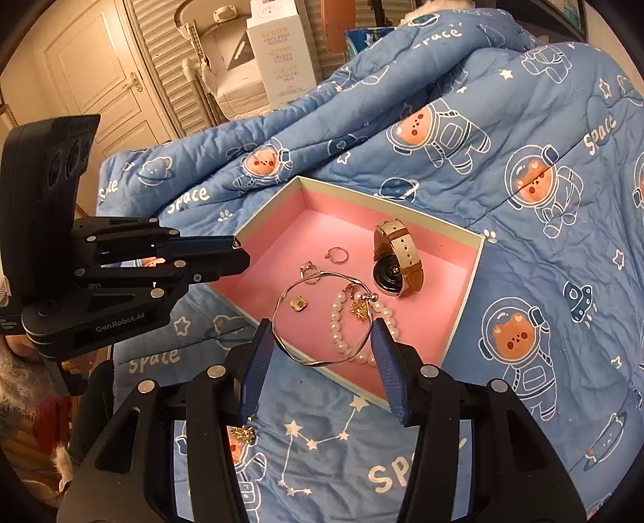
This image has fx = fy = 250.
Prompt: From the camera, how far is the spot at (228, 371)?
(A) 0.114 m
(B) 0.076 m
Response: (B)

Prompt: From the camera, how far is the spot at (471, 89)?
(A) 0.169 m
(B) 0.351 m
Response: (A)

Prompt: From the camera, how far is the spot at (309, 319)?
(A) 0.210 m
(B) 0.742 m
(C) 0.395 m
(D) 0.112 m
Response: (A)

